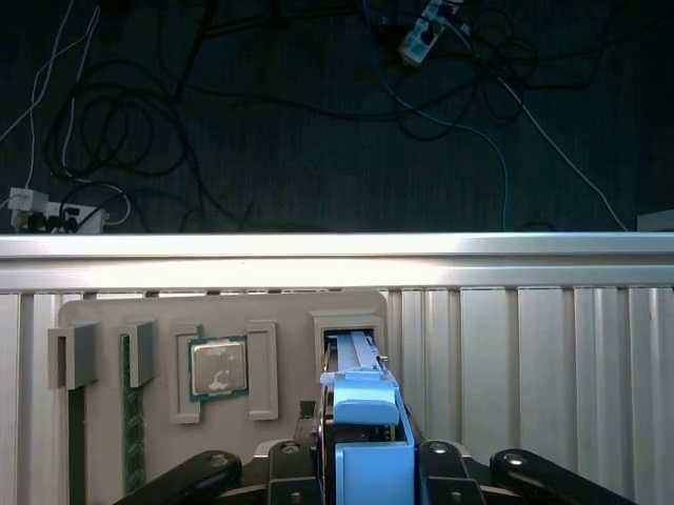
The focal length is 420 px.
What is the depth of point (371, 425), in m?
0.128
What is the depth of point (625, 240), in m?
0.283
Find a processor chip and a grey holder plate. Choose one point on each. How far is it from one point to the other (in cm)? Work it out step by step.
Processor chip: pixel (217, 367), depth ≈ 25.4 cm
Grey holder plate: pixel (104, 317), depth ≈ 26.0 cm
Offset across the image ≈ 7.9 cm
Depth offset = 26.0 - 25.4 = 0.6 cm
Total distance = √(offset across the image² + depth offset²) = √(7.9² + 0.6²) = 7.9 cm
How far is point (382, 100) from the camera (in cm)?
111.6
